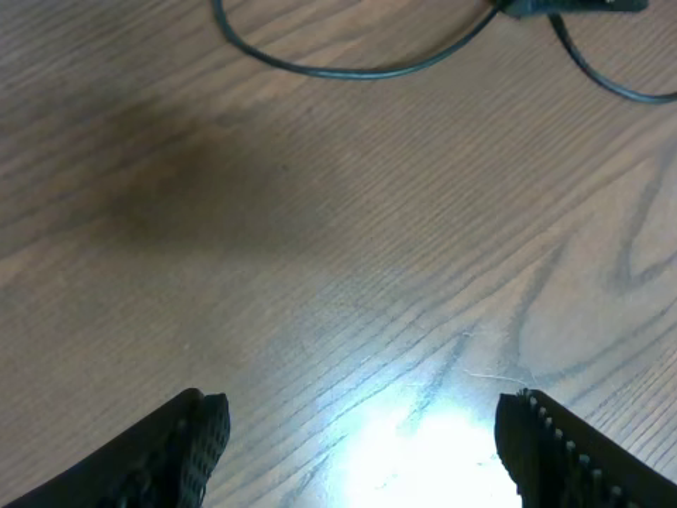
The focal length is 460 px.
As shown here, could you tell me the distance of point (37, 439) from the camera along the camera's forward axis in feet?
0.824

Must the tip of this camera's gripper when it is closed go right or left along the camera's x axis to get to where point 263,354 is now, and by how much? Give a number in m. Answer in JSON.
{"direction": "left", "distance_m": 0.047}

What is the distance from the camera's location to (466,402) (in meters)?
0.270

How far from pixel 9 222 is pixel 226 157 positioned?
12.3cm

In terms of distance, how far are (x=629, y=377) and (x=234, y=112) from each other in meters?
0.297

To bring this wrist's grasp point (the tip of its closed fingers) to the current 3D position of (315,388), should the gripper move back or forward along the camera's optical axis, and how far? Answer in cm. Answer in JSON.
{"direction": "forward", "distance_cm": 17.0}

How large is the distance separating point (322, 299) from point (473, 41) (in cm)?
19.4

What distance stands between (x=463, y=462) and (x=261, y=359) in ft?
0.438

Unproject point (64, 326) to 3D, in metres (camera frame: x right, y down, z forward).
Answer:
(-0.150, 0.040, 0.258)

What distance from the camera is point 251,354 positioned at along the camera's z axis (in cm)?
26.4

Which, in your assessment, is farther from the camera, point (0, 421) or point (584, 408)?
point (584, 408)

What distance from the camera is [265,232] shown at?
0.892ft

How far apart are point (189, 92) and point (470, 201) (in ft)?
0.598

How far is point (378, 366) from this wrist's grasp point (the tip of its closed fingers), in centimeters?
17.8

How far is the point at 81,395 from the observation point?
0.255 metres

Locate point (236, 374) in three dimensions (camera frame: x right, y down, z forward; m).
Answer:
(-0.057, 0.068, 0.263)

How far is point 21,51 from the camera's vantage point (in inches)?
10.71

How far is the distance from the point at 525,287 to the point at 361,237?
0.107 meters

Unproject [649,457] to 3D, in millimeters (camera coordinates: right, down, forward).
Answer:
(197, 129, 276)

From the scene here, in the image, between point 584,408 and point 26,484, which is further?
point 584,408

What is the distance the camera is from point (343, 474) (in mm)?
261

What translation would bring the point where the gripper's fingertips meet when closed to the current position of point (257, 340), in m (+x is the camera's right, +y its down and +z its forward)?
(-0.051, 0.016, 0.170)

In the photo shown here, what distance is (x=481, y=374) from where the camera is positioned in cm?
27.3

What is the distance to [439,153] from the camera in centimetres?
28.5
